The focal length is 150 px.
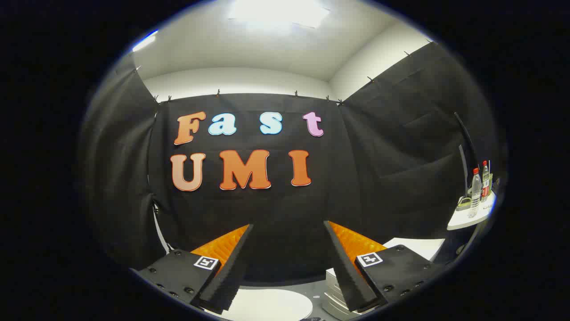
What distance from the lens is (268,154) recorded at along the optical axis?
47.35 inches

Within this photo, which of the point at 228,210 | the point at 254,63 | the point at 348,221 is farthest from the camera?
the point at 254,63

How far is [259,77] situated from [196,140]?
187.6 cm

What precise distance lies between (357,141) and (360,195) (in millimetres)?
617

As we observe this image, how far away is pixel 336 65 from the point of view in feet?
7.019

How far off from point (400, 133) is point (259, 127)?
1.260 meters

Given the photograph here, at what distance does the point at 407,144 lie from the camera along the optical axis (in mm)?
878

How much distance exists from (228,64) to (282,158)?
8.391 ft

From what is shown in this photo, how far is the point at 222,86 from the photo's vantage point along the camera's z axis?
1.827 meters

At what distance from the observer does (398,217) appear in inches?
32.92

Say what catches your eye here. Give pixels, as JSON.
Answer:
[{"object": "white table", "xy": [467, 219]}, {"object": "red-labelled bottle", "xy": [485, 180]}]

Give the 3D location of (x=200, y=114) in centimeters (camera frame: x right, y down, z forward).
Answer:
(-89.7, -59.6, 118.6)

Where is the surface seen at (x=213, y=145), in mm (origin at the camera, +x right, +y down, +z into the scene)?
(-646, -209, 1117)

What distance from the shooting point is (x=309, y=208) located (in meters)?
1.146

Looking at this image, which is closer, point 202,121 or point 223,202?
point 223,202

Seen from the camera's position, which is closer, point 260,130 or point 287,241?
point 287,241

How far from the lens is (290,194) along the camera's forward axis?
45.18 inches

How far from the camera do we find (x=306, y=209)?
1139 mm
